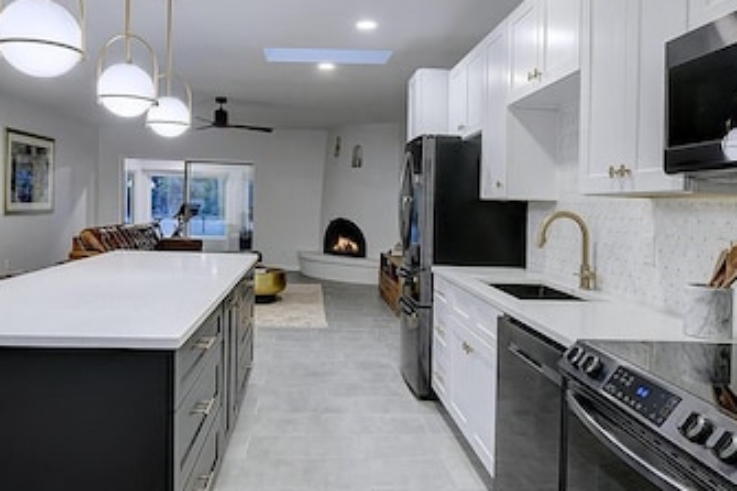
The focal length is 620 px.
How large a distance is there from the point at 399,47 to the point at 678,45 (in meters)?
3.77

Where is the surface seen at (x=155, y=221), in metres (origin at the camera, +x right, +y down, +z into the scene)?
(-4.07, -0.46, 11.65)

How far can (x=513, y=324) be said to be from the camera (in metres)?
2.32

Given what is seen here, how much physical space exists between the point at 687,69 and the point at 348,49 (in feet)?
13.7

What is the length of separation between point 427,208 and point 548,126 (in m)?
0.94

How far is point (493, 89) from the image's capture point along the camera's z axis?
3569mm

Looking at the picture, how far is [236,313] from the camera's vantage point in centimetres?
327

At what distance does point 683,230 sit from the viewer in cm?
241

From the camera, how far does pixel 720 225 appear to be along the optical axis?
2.20 meters

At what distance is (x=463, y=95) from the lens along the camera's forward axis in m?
4.22

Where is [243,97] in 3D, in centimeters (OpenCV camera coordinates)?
(-168, -196, 817)

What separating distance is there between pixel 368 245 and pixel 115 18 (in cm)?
623

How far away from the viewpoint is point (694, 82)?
169 cm

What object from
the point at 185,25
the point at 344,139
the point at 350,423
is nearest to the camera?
the point at 350,423

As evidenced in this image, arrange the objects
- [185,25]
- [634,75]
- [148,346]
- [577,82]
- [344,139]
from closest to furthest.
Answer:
1. [148,346]
2. [634,75]
3. [577,82]
4. [185,25]
5. [344,139]

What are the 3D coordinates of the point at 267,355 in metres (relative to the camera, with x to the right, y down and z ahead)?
(-0.83, 0.89, 5.06)

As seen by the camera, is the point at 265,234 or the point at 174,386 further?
the point at 265,234

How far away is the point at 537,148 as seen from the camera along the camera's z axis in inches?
133

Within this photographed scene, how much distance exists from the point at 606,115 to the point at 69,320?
1.95 metres

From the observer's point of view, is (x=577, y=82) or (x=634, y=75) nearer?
(x=634, y=75)

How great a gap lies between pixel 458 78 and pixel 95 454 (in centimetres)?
345

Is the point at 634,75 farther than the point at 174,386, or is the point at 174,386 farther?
the point at 634,75

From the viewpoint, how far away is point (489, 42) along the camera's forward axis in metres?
3.67
